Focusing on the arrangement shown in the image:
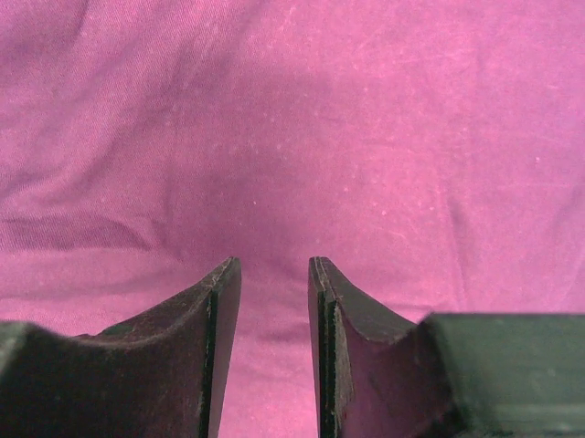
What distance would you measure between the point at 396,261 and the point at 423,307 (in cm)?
4.0

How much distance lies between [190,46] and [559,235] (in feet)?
0.778

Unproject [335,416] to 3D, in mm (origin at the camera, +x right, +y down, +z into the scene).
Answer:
(10, 47, 86)

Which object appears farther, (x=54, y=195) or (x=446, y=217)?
(x=446, y=217)

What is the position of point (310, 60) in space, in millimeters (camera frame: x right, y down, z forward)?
(8, -75, 165)

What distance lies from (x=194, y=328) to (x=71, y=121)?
130 mm

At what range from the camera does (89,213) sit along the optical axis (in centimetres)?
17.1

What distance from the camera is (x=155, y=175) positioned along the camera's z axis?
17.0 centimetres

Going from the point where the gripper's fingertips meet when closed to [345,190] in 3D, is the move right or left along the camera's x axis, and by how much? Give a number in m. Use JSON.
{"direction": "right", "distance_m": 0.035}

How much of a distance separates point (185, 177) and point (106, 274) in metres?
0.065

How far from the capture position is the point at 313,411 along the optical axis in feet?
0.764

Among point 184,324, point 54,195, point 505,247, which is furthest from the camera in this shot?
point 505,247

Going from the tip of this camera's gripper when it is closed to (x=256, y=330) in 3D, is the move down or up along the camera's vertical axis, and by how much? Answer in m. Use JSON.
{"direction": "down", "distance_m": 0.046}

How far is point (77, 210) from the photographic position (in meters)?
0.169

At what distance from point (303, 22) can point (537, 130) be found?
0.140m

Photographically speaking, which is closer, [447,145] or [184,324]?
[184,324]

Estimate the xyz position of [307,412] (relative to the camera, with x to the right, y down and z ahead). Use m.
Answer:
(0.009, 0.124, 0.232)

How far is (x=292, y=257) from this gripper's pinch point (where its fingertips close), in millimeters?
47

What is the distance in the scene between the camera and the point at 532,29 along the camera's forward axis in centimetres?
17.8

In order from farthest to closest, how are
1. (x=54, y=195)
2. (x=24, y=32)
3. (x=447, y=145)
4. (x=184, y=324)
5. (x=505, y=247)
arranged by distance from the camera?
1. (x=505, y=247)
2. (x=447, y=145)
3. (x=54, y=195)
4. (x=24, y=32)
5. (x=184, y=324)

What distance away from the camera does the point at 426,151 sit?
19.0 cm

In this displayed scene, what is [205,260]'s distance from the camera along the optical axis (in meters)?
0.188

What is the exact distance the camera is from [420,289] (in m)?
0.217

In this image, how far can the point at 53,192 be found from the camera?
0.542ft

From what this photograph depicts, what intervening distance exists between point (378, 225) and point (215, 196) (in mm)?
90

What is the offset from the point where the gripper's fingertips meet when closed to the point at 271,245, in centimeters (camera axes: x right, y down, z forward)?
(-0.3, -0.5, 4.2)
